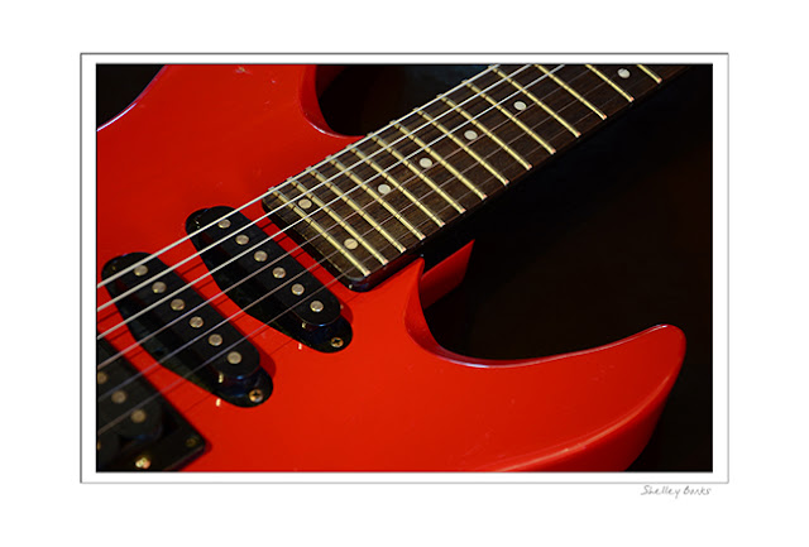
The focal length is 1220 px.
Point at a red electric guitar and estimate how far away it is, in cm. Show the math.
Position in the image: (339, 282)
Edge pixels: (101, 257), (683, 337)
Size in the image = √((683 - 101)² + (337 - 257)²) = 587 px
True size ≈ 24.7 cm
Depth = focal length · true size / size in the image = 1220 · 24.7 / 587 = 51.3 cm
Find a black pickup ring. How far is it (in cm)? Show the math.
Position in the image: (186, 331)
Edge pixels: (109, 262), (263, 401)
Size in the image = √((263 - 109)² + (401 - 262)²) = 207 px
True size ≈ 8.4 cm
Depth = focal length · true size / size in the image = 1220 · 8.4 / 207 = 49.5 cm
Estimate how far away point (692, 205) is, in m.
0.632
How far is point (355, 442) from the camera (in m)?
0.480
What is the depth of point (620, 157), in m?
0.648
